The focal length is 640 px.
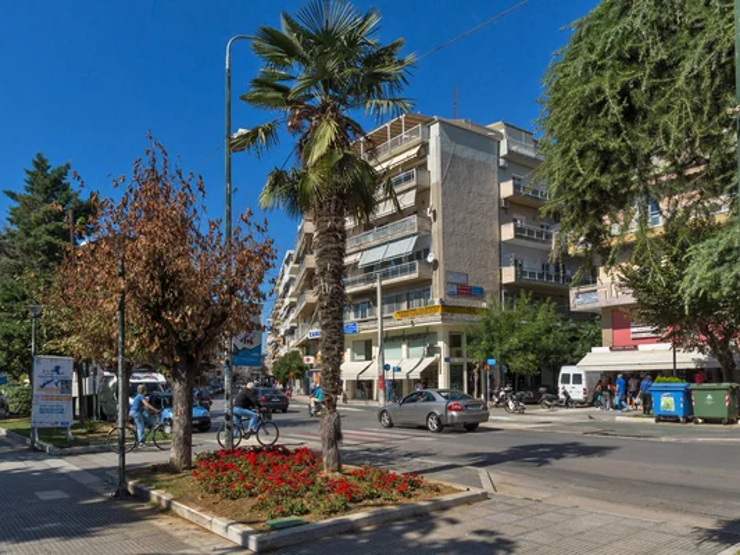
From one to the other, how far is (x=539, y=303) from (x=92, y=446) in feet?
105

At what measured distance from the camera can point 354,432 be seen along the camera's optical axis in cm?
2163

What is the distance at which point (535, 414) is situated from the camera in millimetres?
31053

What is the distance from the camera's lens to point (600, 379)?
35.5 m

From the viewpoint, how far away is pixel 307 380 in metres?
76.6

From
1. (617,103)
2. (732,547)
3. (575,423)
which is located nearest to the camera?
(617,103)

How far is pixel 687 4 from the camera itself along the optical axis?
4704 millimetres

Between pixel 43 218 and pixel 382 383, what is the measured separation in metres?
21.4

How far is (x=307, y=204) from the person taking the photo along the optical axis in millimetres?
10493

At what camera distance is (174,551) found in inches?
269

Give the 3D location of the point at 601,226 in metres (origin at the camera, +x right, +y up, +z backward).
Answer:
(2.11, 0.46, -5.89)

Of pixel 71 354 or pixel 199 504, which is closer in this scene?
pixel 199 504

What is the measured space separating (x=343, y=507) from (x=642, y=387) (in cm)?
2507

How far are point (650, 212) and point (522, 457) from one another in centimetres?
1022

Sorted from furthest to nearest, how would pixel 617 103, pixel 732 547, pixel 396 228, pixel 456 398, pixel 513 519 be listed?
pixel 396 228
pixel 456 398
pixel 513 519
pixel 732 547
pixel 617 103

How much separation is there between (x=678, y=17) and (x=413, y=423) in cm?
1881

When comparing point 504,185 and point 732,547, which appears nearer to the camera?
point 732,547

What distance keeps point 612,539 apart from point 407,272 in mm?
38147

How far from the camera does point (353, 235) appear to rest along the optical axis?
5198 cm

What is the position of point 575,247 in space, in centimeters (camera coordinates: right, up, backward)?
(196, 29, -617)

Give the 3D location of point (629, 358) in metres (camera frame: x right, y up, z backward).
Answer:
(13.56, -4.24, -33.85)

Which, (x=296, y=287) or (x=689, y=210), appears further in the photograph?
(x=296, y=287)

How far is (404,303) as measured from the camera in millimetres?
47517
